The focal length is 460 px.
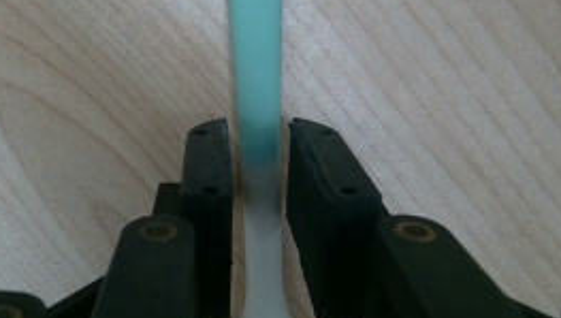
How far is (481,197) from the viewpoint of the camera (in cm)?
12.5

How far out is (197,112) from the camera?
112 mm

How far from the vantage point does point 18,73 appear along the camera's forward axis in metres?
0.103

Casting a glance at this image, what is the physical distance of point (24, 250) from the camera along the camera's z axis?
11.1 cm

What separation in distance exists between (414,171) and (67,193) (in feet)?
0.285

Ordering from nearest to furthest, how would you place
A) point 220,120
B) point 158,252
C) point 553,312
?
point 158,252
point 220,120
point 553,312

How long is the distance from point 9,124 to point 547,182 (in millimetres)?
135

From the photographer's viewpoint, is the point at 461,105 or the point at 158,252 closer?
the point at 158,252

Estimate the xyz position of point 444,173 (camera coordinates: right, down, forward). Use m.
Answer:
(0.040, 0.003, 0.122)

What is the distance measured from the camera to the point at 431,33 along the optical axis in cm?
11.6

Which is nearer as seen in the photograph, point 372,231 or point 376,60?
point 372,231

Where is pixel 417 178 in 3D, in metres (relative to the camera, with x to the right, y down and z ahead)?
(0.033, 0.005, 0.122)

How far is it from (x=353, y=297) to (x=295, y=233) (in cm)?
1.8

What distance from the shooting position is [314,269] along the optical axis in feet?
0.276

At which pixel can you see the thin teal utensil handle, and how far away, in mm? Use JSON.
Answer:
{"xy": [252, 1], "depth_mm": 105}

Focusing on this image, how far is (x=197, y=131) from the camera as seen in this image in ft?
0.318

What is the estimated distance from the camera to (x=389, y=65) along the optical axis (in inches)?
4.55
